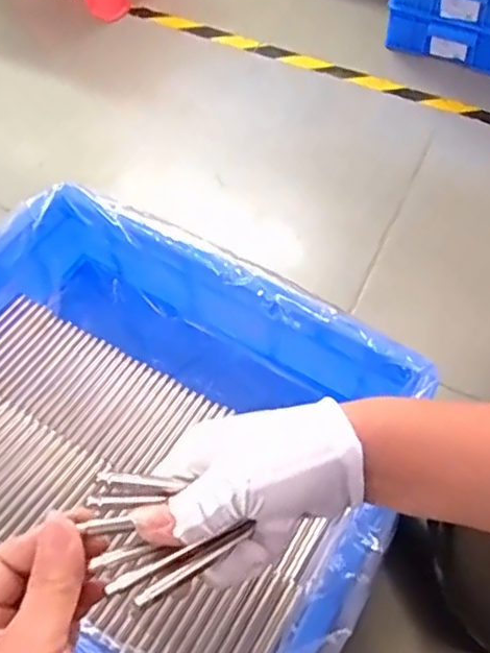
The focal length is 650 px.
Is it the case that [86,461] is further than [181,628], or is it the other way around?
[86,461]

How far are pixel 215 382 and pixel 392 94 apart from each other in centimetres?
87.3

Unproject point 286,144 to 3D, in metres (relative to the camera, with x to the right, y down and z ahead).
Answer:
(0.089, -0.401, 1.387)

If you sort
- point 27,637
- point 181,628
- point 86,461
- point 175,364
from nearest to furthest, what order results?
point 27,637 → point 181,628 → point 86,461 → point 175,364

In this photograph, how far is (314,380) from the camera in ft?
2.05

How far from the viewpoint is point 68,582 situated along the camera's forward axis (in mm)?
317

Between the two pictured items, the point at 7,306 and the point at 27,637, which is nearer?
the point at 27,637

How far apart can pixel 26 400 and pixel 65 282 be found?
0.14m

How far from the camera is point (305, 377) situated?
628 mm

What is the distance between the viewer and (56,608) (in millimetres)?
311

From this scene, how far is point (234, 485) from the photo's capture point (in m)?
0.33

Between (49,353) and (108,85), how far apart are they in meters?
1.07

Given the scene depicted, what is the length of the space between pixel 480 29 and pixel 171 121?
0.72 metres

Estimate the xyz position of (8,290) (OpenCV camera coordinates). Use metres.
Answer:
(-0.219, -0.037, 0.636)

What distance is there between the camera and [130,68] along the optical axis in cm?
144.9

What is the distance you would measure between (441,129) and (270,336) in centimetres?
83.0

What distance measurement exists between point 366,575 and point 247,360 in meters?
0.25

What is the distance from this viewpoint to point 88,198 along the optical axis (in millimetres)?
609

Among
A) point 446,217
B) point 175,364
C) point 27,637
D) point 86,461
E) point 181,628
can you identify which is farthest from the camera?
point 446,217

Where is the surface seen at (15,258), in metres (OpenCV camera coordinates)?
(-0.212, -0.066, 0.626)

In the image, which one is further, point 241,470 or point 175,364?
point 175,364

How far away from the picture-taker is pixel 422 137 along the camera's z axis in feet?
4.12

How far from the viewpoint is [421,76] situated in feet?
4.32
